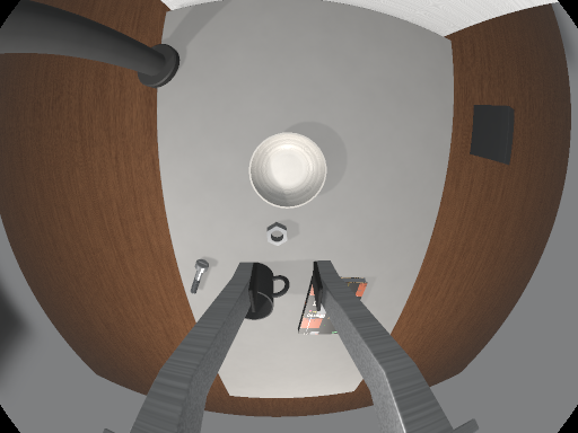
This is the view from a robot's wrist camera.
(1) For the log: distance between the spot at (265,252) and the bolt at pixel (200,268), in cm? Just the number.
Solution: 15
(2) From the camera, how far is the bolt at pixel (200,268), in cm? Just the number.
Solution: 43
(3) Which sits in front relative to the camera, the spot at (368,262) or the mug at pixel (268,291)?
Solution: mug at pixel (268,291)
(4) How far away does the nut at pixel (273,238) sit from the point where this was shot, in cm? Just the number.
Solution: 43
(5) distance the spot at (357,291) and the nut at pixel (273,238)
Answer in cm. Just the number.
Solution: 25
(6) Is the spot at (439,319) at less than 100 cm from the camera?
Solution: no
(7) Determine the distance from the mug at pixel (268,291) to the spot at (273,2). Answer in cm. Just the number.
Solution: 56
